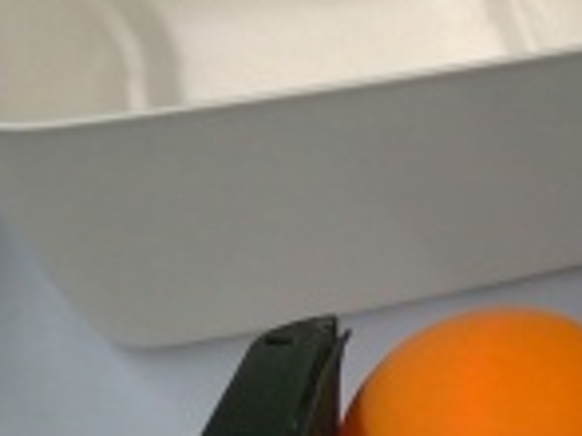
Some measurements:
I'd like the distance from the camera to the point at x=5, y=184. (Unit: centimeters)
about 23.2 centimeters
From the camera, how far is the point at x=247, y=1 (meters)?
about 0.422 meters
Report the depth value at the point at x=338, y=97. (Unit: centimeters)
about 21.9 centimeters
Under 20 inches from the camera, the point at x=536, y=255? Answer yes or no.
yes
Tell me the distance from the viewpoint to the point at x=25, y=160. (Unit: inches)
about 8.7 inches
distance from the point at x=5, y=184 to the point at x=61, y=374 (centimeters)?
about 12.7 centimeters
